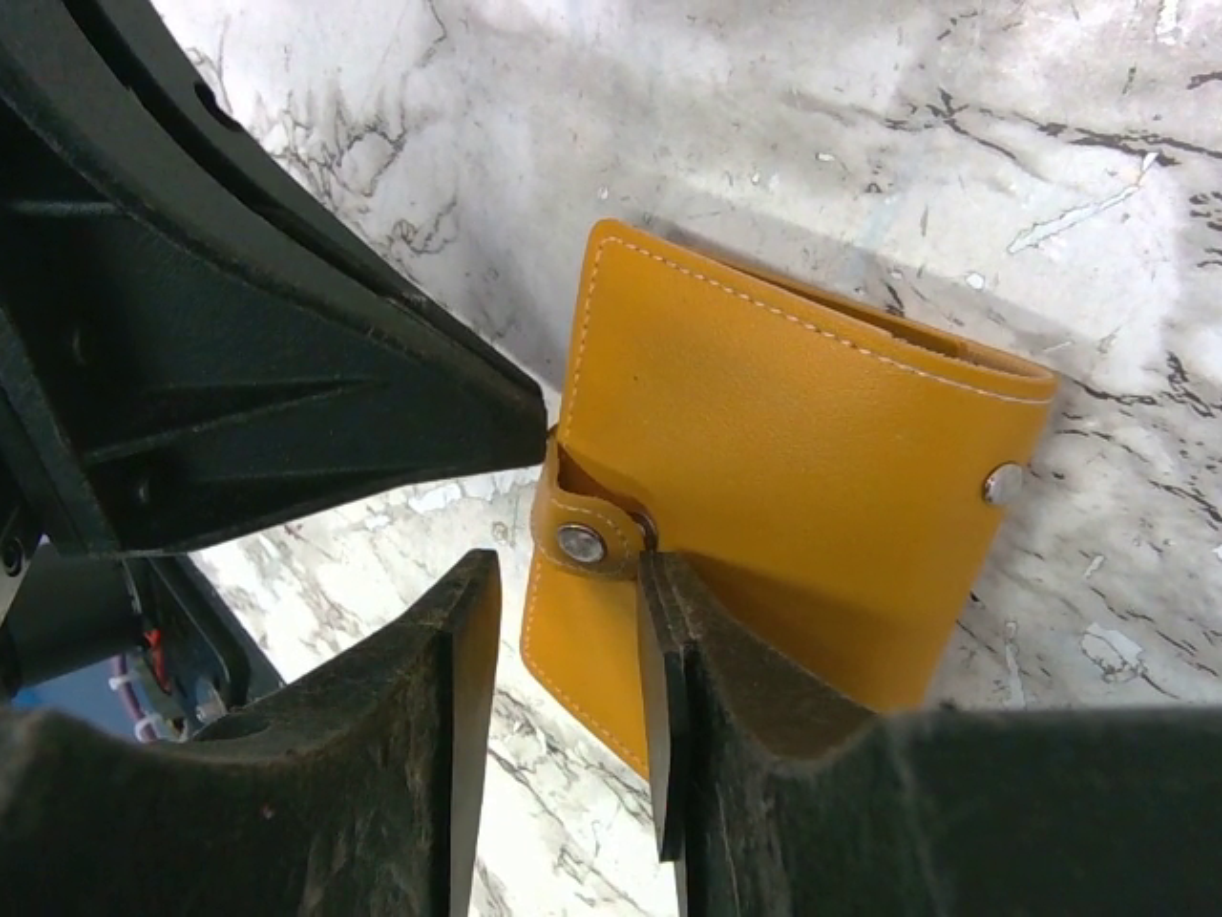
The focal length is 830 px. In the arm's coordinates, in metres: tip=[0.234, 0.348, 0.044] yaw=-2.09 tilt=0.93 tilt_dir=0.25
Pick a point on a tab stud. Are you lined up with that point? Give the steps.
Tab stud: at (579, 545)
Spot straight below the gripper: (599, 554)
Offset right in the image ≈ -0.005 m
Offset up in the image ≈ 0.001 m
Image right, in the arm's axes = (cos(yaw), sin(yaw)) = (cos(-2.09), sin(-2.09)) = (-0.496, -0.868)
Image up, in the arm's axes = (-sin(yaw), cos(yaw)) = (0.868, -0.496)
Move = offset right × image right + offset up × image up = -0.005 × (-0.496, -0.868) + 0.001 × (0.868, -0.496) = (0.003, 0.004) m
New position = tip + move = (0.234, 0.348) + (0.003, 0.004) = (0.237, 0.352) m
Length of the move = √(0.003² + 0.004²) = 0.005 m
Lined up (within 0.02 m)? 0.005 < 0.02, so yes
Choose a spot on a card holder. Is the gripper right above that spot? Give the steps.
Card holder: at (785, 478)
Spot straight below the gripper: (599, 554)
Offset right in the image ≈ 0.036 m
Offset up in the image ≈ 0.020 m
Image right, in the arm's axes = (cos(yaw), sin(yaw)) = (cos(-2.09), sin(-2.09)) = (-0.496, -0.868)
Image up, in the arm's axes = (-sin(yaw), cos(yaw)) = (0.868, -0.496)
Move = offset right × image right + offset up × image up = 0.036 × (-0.496, -0.868) + 0.020 × (0.868, -0.496) = (0.000, -0.041) m
New position = tip + move = (0.234, 0.348) + (0.000, -0.041) = (0.234, 0.307) m
Length of the move = √(0.000² + (-0.041)²) = 0.041 m
Lined up (within 0.02 m)? 0.041 ≥ 0.02, so no
